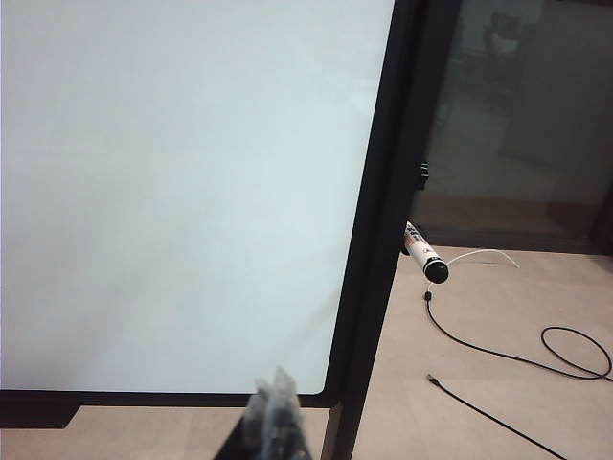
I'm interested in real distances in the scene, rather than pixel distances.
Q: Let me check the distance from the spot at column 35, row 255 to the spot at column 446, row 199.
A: approximately 2.041 m
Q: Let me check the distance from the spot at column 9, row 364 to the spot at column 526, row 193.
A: approximately 2.285 m
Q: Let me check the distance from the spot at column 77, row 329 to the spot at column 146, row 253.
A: approximately 0.090 m
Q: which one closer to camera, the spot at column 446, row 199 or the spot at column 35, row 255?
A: the spot at column 35, row 255
